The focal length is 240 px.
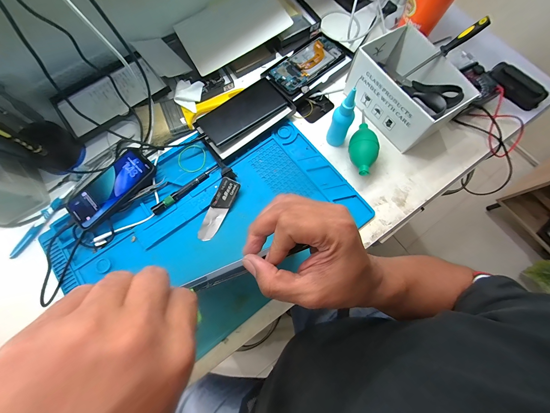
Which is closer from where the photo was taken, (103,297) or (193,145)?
(103,297)

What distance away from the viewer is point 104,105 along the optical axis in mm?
457

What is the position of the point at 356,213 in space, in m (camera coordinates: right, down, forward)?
(0.140, 0.013, 0.412)

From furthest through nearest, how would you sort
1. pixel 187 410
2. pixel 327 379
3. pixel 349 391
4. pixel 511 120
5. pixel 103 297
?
pixel 187 410 → pixel 511 120 → pixel 327 379 → pixel 349 391 → pixel 103 297

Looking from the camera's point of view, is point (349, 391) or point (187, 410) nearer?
point (349, 391)

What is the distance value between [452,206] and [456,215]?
0.05m

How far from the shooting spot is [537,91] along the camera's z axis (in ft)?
1.46

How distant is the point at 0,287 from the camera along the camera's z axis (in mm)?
1167

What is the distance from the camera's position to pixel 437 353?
0.22 meters

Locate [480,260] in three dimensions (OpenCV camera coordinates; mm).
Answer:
(1038, 271, 1213)

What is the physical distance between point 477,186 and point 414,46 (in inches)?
46.19

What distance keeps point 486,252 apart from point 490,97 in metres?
1.08

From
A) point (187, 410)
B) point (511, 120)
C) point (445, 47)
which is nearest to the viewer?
point (445, 47)

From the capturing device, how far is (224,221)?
41.2 centimetres

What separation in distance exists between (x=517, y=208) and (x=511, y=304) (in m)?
1.11

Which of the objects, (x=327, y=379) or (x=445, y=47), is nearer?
(x=327, y=379)

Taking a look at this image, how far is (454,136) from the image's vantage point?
45.2 cm

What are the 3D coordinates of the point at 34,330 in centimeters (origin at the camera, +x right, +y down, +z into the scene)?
(-10.8, 5.6, 10.8)

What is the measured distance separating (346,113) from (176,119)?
30.7cm

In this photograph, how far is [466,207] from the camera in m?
1.18

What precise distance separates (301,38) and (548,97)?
1.608 ft

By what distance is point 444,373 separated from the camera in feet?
0.66

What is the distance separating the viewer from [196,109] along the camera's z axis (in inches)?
18.31
